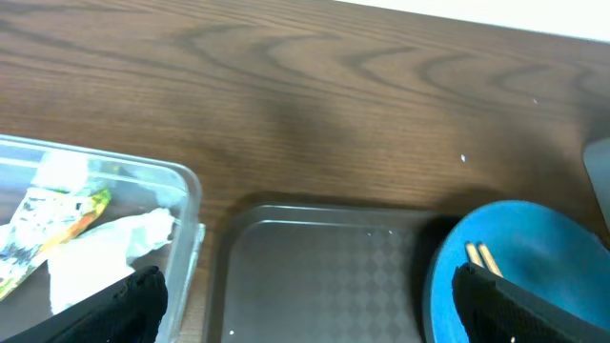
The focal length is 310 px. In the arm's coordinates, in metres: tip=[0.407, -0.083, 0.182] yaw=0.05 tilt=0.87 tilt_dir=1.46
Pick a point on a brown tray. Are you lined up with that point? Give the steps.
Brown tray: pixel (324, 257)
Spot straight below the gripper: (263, 294)
Offset right in the picture ~ 0.054 m
Offset up in the picture ~ 0.031 m
Picture right, in the arm's axes = (cos(yaw), sin(yaw)) = (cos(0.05), sin(0.05)) = (0.999, 0.050)
Picture up, in the arm's axes = (-sin(yaw), cos(yaw)) = (-0.050, 0.999)
Move = offset right * picture right + offset up * picture up = 0.054 * (0.999, 0.050) + 0.031 * (-0.050, 0.999) = (0.052, 0.034) m
Goal = tip + move = (0.407, -0.083) + (0.052, 0.034) = (0.459, -0.049) m
Length of the move = sqrt(0.052**2 + 0.034**2) = 0.062 m
Lined up (within 0.02 m)? 0.062 >= 0.02, so no
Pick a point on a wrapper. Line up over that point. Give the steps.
Wrapper: pixel (57, 214)
Spot straight below the gripper: (263, 294)
Offset right in the picture ~ -0.153 m
Offset up in the picture ~ 0.049 m
Picture right, in the arm's axes = (cos(yaw), sin(yaw)) = (cos(0.05), sin(0.05)) = (0.999, 0.050)
Picture up, in the arm's axes = (-sin(yaw), cos(yaw)) = (-0.050, 0.999)
Move = offset right * picture right + offset up * picture up = -0.153 * (0.999, 0.050) + 0.049 * (-0.050, 0.999) = (-0.155, 0.041) m
Goal = tip + move = (0.407, -0.083) + (-0.155, 0.041) = (0.252, -0.042) m
Length of the move = sqrt((-0.155)**2 + 0.041**2) = 0.160 m
Lined up before the move (within 0.02 m)? 0.160 >= 0.02, so no
